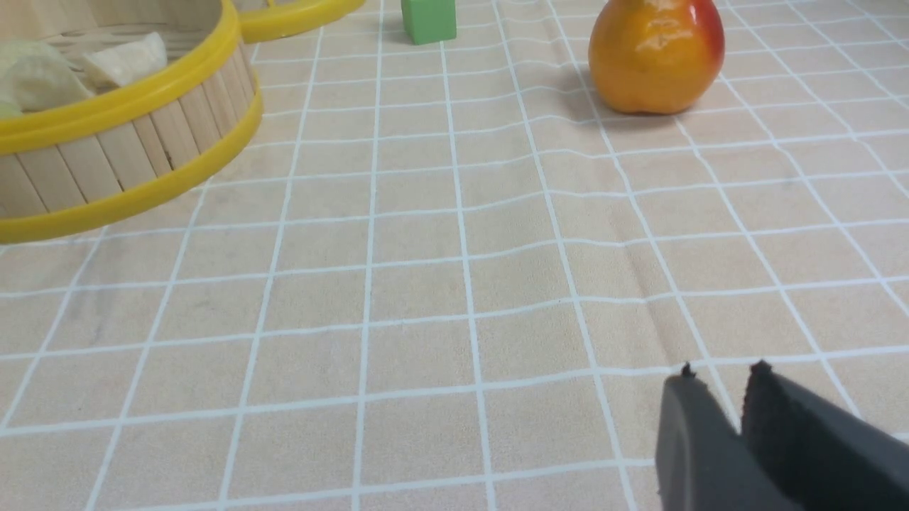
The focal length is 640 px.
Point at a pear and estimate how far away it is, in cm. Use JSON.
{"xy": [653, 52], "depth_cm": 37.3}
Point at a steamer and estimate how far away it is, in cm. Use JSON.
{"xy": [107, 163], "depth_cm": 33.5}
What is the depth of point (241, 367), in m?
0.277
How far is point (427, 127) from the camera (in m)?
0.413
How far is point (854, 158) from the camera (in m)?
0.366
